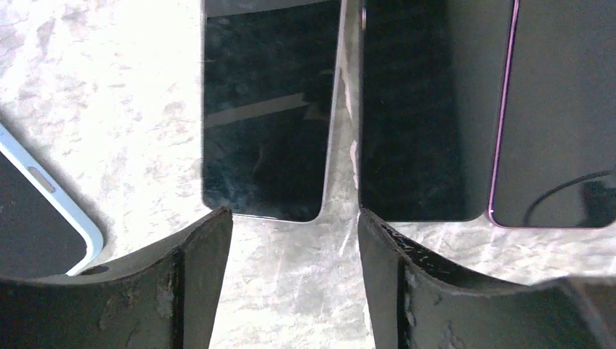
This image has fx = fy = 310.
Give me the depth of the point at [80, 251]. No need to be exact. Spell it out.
nineteen centimetres

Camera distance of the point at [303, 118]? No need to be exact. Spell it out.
sixteen centimetres

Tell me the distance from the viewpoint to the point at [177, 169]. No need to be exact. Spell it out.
eighteen centimetres

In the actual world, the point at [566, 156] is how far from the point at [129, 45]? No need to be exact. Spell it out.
twenty-four centimetres

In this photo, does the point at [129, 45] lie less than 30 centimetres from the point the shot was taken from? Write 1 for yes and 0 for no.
1

